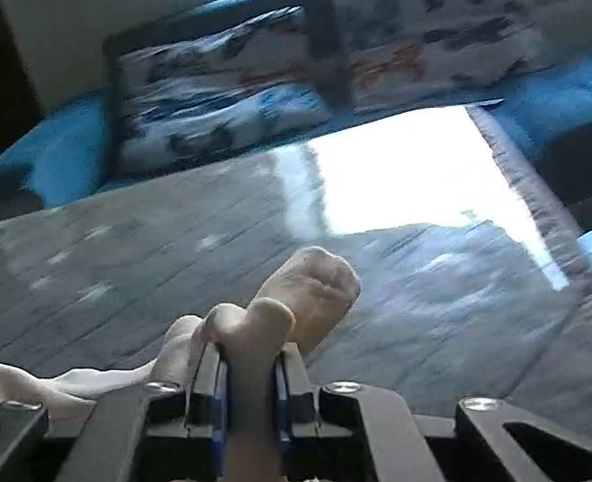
Point column 207, row 116 and point column 448, row 191 differ in depth, and the closer of them is point column 448, row 191.
Point column 439, row 264 and point column 499, row 9 differ in depth, and the closer of them is point column 439, row 264.
Point column 127, row 307 and point column 304, row 5 differ in depth, and the closer of them is point column 127, row 307.
